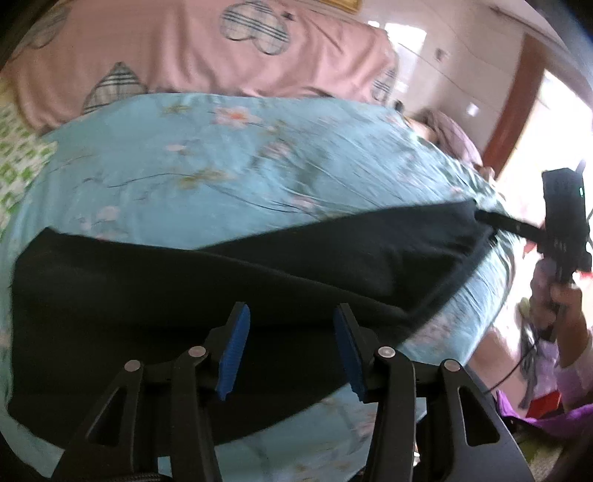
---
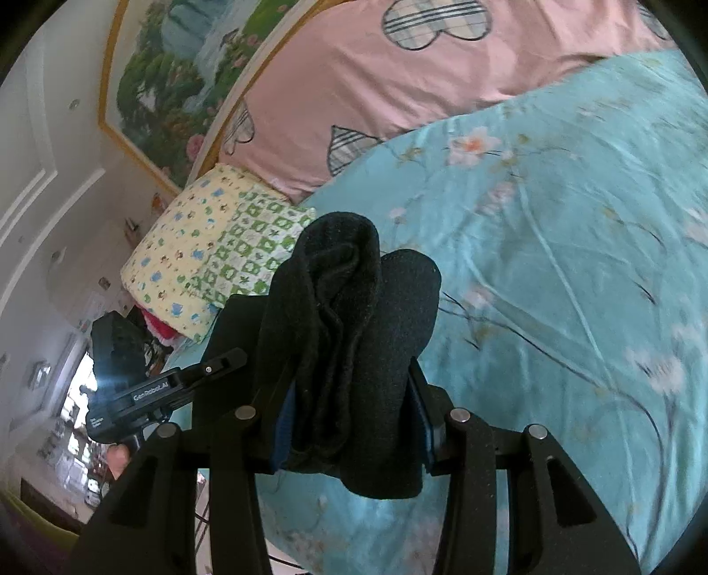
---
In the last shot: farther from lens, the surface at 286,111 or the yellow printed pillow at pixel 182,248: The yellow printed pillow at pixel 182,248.
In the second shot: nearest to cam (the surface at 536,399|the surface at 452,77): The surface at 536,399.
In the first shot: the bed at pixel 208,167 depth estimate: 12.2 inches.
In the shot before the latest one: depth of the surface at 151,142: 12.6 inches.
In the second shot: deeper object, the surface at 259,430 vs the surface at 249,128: The surface at 249,128.
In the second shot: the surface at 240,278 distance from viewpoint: 24.5 inches.
